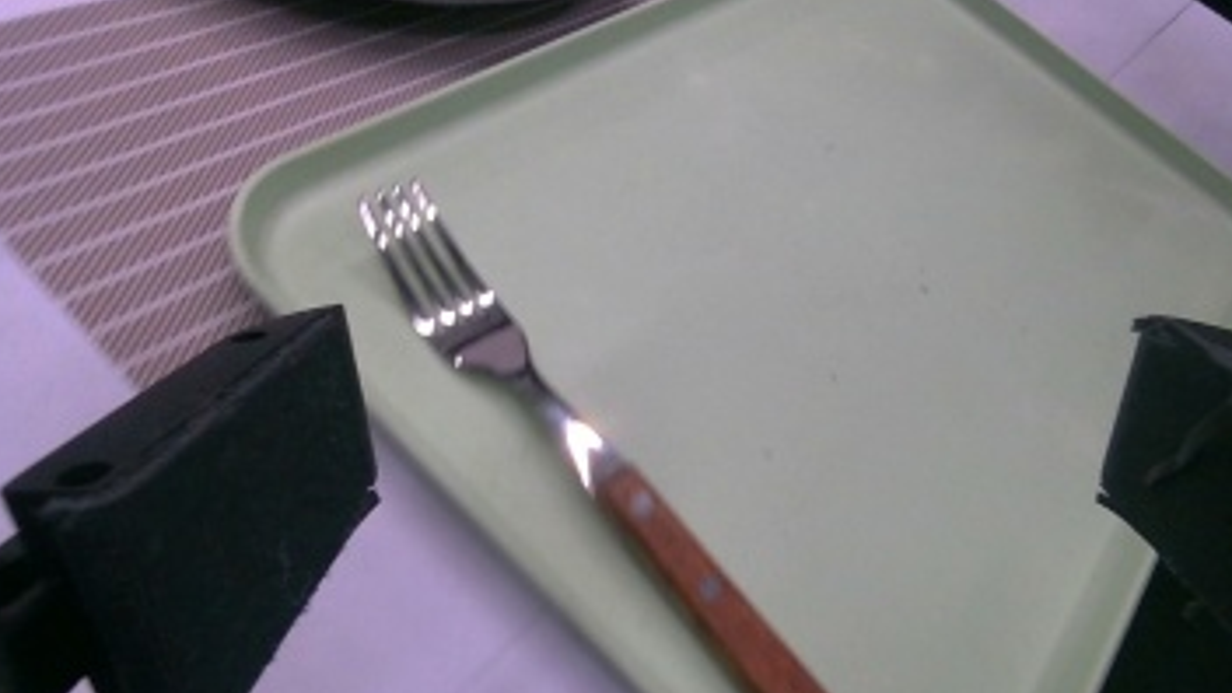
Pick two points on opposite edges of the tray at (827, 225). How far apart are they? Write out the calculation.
Actual size: about 26.9 cm
Opposite edges: (553, 47), (1122, 626)
Apparent size = sqrt((1122 - 553)^2 + (626 - 47)^2) = 812 px
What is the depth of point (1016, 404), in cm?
26.6
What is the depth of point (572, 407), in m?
0.215
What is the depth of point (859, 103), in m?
0.328
